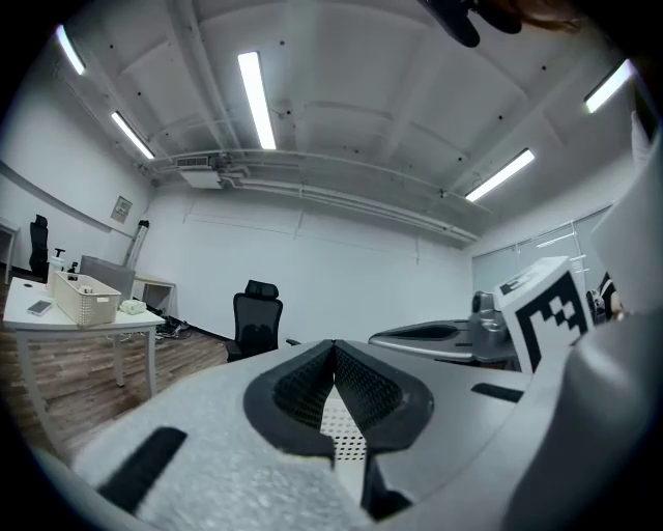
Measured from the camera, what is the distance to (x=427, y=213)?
114.77 inches

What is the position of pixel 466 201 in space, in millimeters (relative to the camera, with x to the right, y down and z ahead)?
(2983, -1381, 2663)

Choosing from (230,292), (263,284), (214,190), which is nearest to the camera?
(263,284)

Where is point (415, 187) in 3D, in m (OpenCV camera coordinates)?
(1.648, -1.503, 2.642)

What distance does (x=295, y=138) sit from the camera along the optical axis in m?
2.17

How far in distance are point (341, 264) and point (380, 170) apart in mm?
1978

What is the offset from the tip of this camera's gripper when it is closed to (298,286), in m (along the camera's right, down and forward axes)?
(-0.554, 0.326, 2.474)

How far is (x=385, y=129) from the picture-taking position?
1980mm

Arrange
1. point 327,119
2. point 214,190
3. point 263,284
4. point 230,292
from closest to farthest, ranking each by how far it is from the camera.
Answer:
1. point 263,284
2. point 327,119
3. point 230,292
4. point 214,190

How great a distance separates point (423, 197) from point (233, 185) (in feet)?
12.67

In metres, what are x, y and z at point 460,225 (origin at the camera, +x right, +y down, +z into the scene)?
(2.995, -0.900, 2.958)

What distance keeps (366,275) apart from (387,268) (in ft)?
1.50

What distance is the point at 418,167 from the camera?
2.55 meters

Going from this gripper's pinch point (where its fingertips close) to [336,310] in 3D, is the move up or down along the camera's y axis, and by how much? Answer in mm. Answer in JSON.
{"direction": "down", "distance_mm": 727}

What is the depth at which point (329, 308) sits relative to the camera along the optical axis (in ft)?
8.39

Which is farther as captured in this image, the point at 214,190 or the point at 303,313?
the point at 214,190

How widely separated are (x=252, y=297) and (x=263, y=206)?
2.13 meters

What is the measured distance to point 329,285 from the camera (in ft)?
8.66

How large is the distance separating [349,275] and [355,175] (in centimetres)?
194.6

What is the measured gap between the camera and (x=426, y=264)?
290.0 cm

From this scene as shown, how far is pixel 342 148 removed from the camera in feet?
8.26

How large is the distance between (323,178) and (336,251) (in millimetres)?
1473

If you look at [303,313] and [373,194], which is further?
[373,194]

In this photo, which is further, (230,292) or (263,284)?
(230,292)

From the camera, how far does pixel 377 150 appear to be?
2414 mm

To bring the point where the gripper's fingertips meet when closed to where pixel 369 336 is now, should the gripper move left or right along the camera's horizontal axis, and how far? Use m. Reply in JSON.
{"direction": "right", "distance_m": 0.651}

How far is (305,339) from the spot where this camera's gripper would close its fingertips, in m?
2.63
